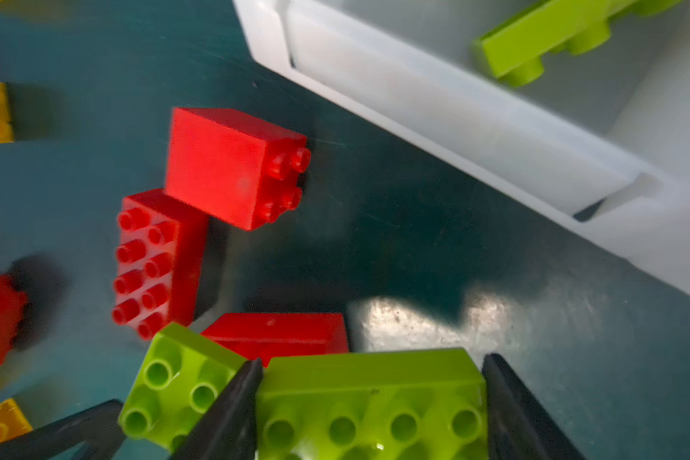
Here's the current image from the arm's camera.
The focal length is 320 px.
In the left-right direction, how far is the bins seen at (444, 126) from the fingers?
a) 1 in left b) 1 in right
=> b
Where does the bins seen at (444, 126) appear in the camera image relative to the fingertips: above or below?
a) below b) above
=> b
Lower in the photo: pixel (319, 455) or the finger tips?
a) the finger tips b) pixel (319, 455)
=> b
